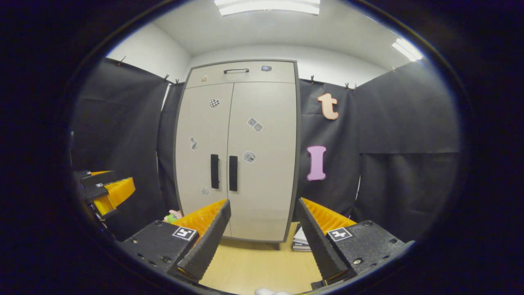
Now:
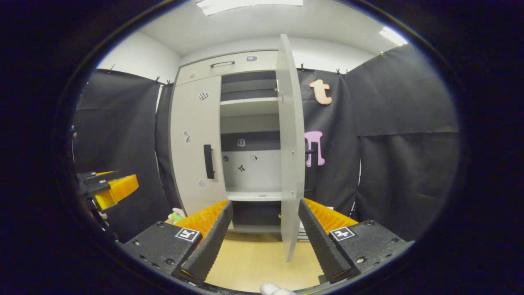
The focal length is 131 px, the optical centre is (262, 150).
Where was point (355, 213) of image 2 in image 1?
hidden
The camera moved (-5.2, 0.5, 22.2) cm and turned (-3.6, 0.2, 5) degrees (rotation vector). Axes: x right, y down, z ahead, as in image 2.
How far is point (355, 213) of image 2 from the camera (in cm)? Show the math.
Match in image 1: hidden, so can't triangulate
Depth by eye ≈ 41.5 cm
